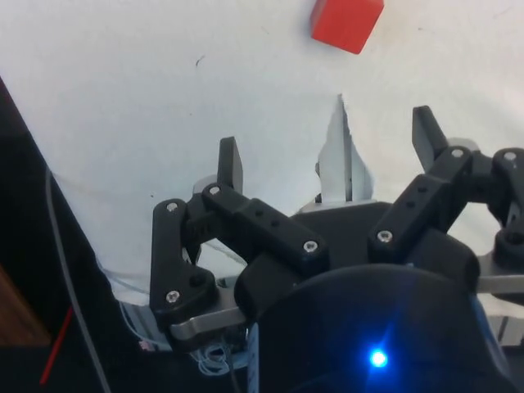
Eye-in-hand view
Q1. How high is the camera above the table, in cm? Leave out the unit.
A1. 49.1

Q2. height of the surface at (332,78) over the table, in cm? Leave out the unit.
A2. 0.0

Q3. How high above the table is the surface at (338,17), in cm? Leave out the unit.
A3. 5.2

